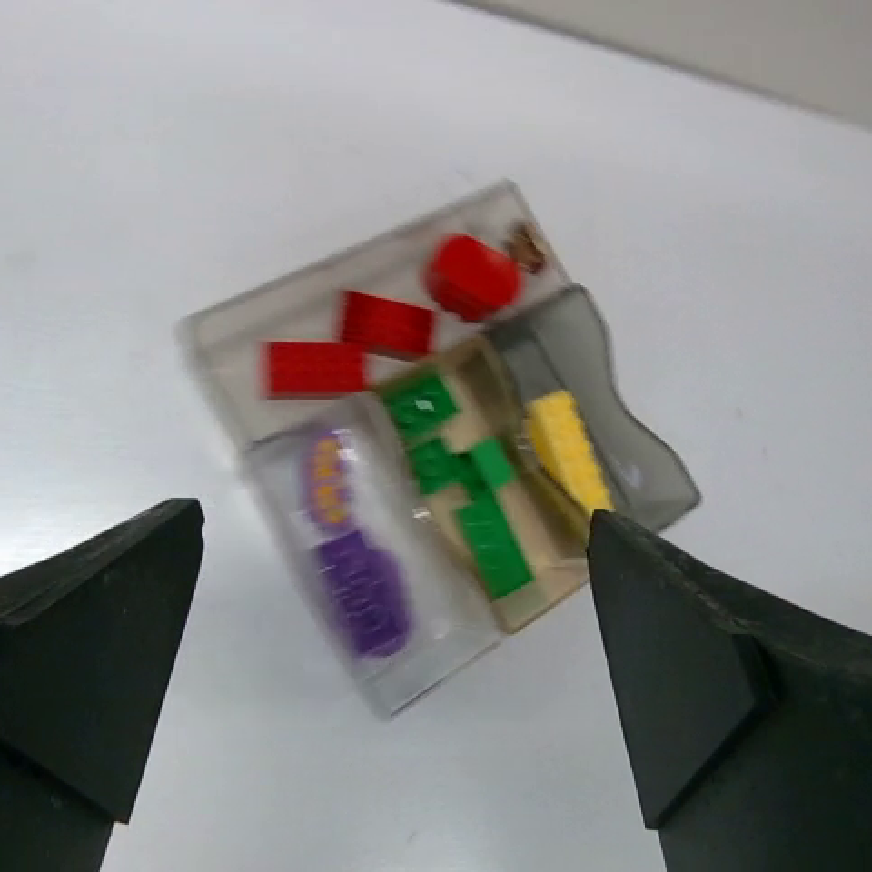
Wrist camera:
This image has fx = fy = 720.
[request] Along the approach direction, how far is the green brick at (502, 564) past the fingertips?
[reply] 147 mm forward.
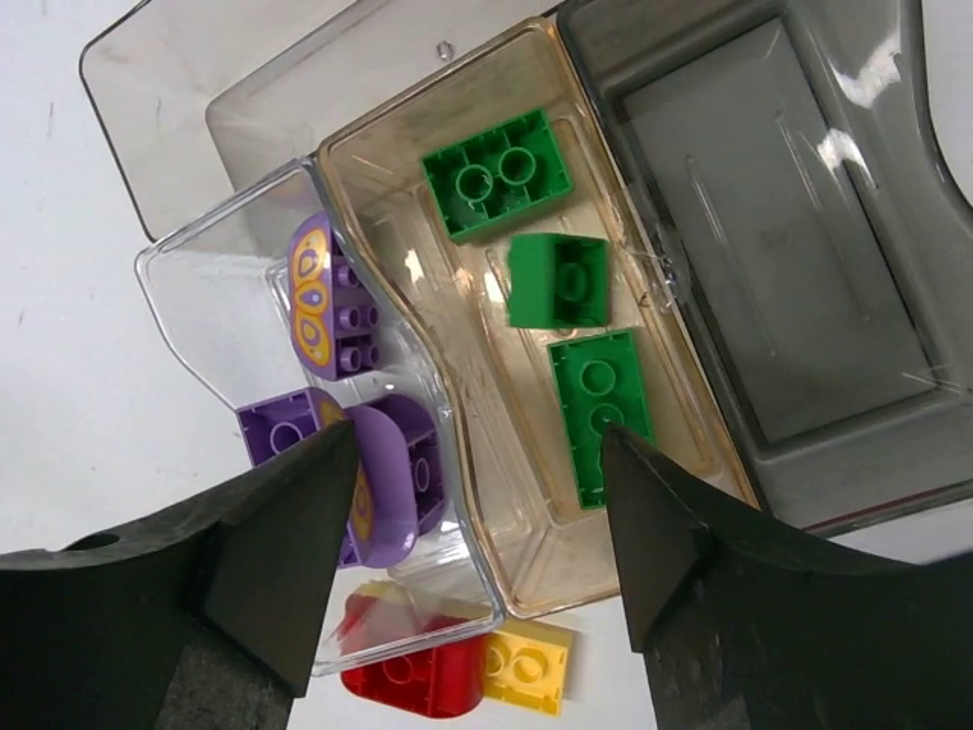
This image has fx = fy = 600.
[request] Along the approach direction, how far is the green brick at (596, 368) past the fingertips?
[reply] 58 mm forward.
